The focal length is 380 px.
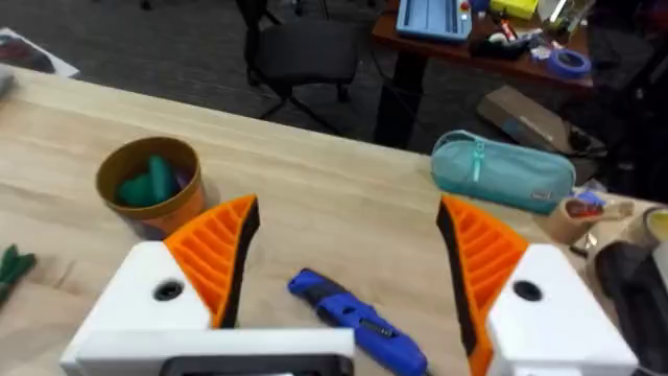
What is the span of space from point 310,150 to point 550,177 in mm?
419

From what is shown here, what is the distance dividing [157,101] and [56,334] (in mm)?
467

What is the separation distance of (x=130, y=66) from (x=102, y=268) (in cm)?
200.3

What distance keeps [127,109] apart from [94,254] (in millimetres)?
330

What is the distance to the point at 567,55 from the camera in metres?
1.15

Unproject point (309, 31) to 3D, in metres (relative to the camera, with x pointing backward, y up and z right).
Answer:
(-1.765, 0.698, -0.135)

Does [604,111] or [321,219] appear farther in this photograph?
[604,111]

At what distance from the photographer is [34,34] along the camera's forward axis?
2.33 meters

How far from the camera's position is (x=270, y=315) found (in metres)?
0.53

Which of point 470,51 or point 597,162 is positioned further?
point 597,162

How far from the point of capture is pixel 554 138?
188.8cm

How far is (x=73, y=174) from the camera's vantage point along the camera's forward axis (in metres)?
0.67

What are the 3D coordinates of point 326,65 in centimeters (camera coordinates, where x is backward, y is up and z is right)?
(-161.2, 49.6, -5.3)

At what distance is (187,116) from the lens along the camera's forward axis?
2.527 ft

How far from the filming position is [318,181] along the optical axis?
0.69 meters

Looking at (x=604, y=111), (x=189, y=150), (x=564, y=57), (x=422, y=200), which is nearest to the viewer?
(x=189, y=150)

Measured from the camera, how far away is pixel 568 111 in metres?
2.19

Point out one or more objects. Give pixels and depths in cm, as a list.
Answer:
- screwdriver [350, 321]: 49.4 cm
